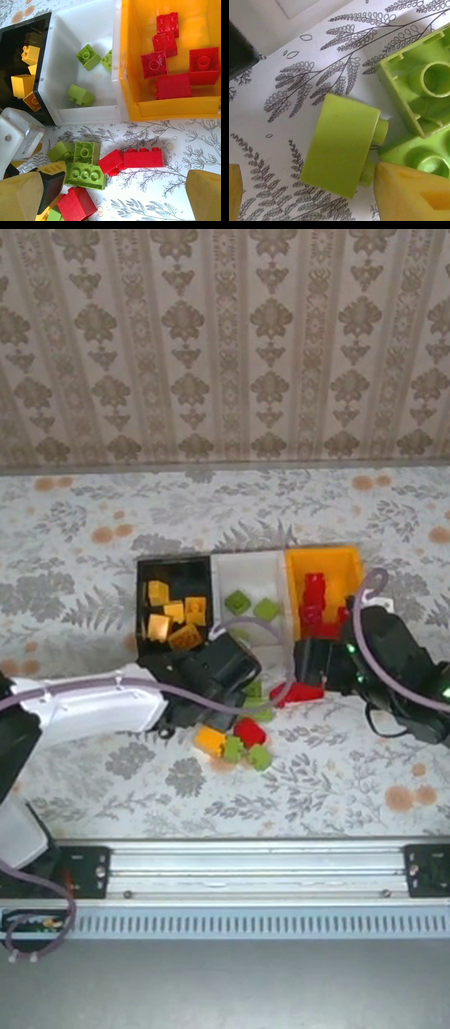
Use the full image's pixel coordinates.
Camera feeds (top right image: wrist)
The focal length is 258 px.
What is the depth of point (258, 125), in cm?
12.2
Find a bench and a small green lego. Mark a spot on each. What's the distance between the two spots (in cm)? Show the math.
Bench: pixel (288, 74), depth ~ 12.0 cm
Small green lego: pixel (340, 144), depth ~ 8.6 cm
Gap in the image plane ~ 3.1 cm
Depth gap = 12.0 - 8.6 = 3.4 cm
Straight-line distance = sqrt(gap in the image plane**2 + depth gap**2) = sqrt(3.1**2 + 3.4**2) = 4.6 cm
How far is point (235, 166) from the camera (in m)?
0.088
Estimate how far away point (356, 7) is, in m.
0.117
